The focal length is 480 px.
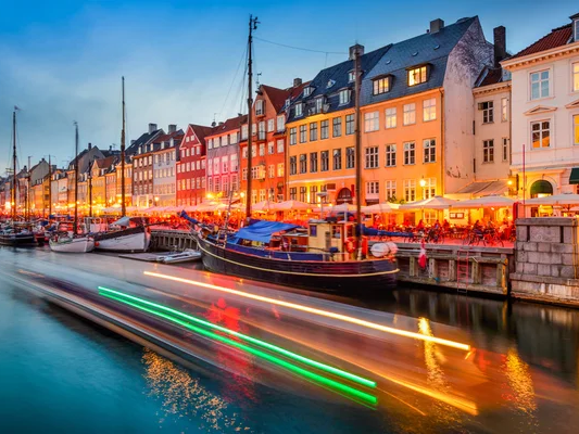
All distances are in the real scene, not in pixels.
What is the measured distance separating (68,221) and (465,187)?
56945 mm

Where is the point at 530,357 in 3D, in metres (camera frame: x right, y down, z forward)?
(6.70, 3.91, 13.38)

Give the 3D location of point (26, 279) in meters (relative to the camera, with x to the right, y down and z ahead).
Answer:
(-15.56, 3.70, 27.82)

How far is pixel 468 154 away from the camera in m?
36.4

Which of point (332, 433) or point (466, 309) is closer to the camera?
point (332, 433)

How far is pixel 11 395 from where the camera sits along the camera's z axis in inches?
429

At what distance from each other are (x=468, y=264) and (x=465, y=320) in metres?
5.16

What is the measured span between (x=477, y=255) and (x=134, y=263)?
24701 mm

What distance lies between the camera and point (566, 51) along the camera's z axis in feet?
88.7

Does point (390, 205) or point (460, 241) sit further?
point (390, 205)

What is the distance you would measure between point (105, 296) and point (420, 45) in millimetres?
32346

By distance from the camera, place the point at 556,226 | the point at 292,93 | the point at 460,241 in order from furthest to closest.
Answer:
the point at 292,93 > the point at 460,241 > the point at 556,226

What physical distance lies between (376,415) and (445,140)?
29188 millimetres

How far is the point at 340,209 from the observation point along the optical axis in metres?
30.8

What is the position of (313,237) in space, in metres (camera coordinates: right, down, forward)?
(1.19, 1.00, 23.81)

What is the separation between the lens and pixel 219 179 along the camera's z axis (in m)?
64.2

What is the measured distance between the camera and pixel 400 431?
8.78 meters

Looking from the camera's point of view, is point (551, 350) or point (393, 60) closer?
point (551, 350)

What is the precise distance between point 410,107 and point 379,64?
7.43 meters

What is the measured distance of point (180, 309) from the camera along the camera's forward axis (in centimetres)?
1773

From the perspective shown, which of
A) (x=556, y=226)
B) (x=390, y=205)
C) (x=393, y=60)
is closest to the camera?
(x=556, y=226)

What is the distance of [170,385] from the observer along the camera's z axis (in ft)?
35.9

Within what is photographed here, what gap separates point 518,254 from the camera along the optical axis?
20.1 m
